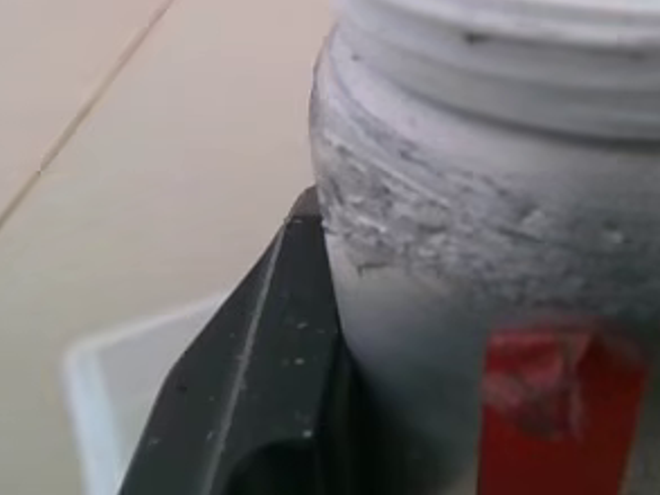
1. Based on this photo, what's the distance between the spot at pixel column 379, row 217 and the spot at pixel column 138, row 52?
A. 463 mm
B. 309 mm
A
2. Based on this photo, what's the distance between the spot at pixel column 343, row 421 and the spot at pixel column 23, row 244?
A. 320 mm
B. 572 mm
A
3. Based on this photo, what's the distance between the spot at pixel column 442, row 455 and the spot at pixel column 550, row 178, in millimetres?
23 mm
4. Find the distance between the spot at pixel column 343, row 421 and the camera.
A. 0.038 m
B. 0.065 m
B
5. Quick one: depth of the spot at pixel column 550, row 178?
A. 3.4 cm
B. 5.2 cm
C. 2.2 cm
B
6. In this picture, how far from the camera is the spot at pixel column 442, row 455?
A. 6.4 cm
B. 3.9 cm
A
